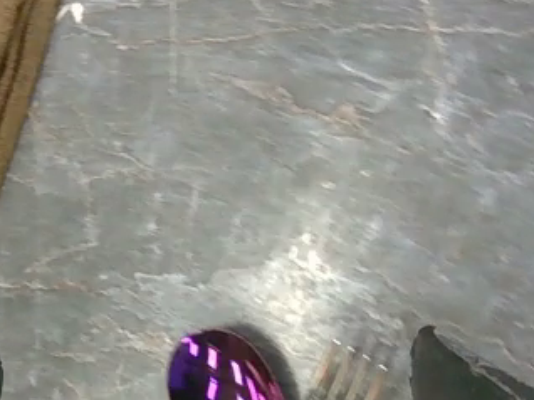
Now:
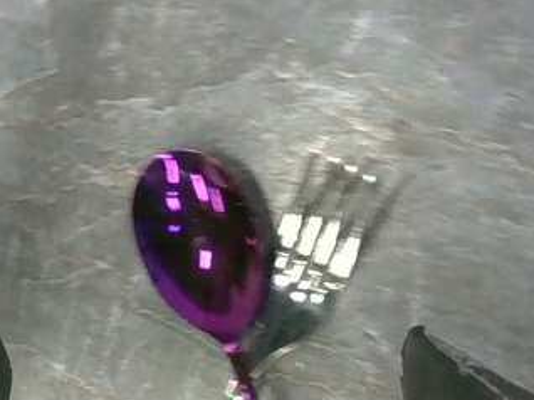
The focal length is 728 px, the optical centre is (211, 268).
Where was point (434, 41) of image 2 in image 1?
[437, 246]
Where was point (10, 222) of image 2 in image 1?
[52, 376]
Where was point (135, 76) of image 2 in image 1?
[170, 255]
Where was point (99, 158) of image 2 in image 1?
[137, 325]
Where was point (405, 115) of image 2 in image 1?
[413, 307]
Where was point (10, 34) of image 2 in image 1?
[55, 208]
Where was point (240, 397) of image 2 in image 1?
out of view
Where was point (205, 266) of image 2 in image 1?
out of view
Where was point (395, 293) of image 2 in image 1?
out of view
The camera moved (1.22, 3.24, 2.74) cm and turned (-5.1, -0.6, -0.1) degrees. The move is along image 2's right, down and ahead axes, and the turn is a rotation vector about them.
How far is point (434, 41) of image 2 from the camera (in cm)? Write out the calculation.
In image 1: (437, 246)
Lens distortion: small
With the camera's turn undone = (437, 246) rotated by (5.1, 0.6, 0.1) degrees = (447, 181)
Disparity in y = 181 - 41 = 140 px
Pixels from centre = 181 - 268 = -87 px
Depth = (focal length * move down - pixels from centre * move ahead) / disparity = (728 * 3.24 - (-87) * 2.74) / 140 = (2358.72 - (-238.38)) / 140 = 2597.1 / 140 = 18.6 cm
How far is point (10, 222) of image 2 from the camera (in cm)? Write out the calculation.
In image 1: (52, 376)
Lens distortion: small
With the camera's turn undone = (52, 376) rotated by (5.1, 0.6, 0.1) degrees = (61, 310)
Disparity in y = 310 - 222 = 88 px
Pixels from centre = 310 - 268 = 42 px
Depth = (focal length * move down - pixels from centre * move ahead) / disparity = (728 * 3.24 - 42 * 2.74) / 88 = (2358.72 - 115.08) / 88 = 2243.64 / 88 = 25.5 cm
